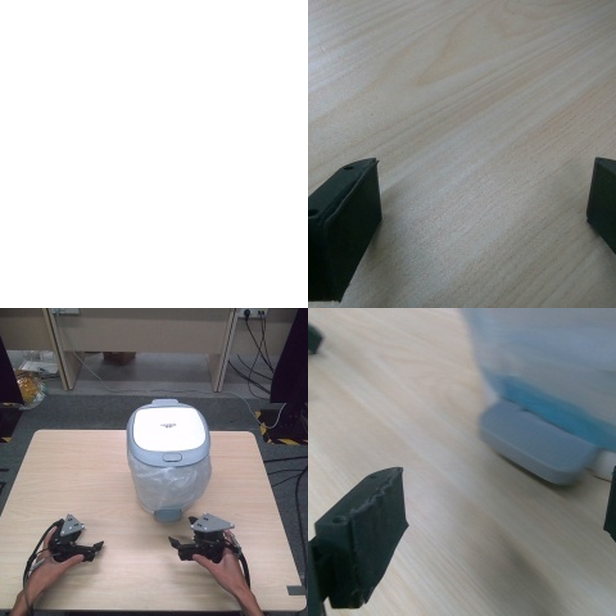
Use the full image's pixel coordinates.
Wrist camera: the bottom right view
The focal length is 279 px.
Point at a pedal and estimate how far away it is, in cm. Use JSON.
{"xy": [538, 444], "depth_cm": 15.3}
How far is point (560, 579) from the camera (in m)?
0.14
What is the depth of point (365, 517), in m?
0.07
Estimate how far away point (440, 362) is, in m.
0.26
